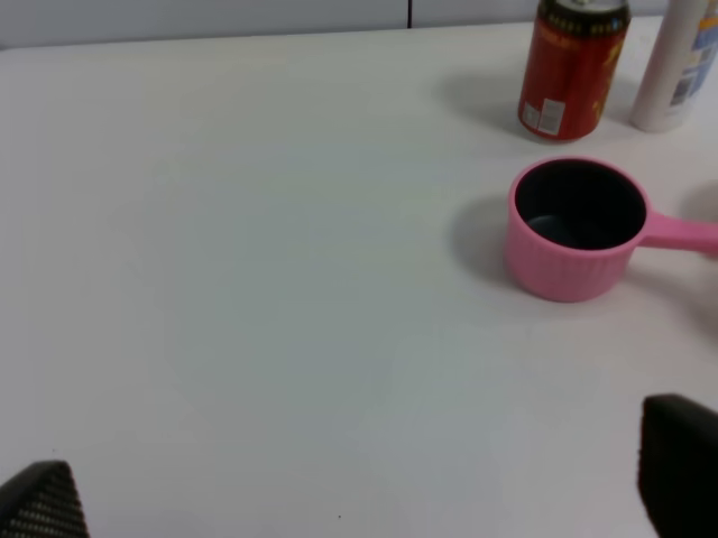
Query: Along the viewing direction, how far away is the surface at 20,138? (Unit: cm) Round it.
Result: 56
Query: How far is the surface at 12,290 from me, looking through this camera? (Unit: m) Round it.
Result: 0.46
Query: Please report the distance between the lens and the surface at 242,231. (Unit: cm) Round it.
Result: 50
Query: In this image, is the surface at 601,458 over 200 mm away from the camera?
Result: yes
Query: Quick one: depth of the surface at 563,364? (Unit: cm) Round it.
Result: 42
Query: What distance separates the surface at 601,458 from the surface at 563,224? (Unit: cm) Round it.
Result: 17
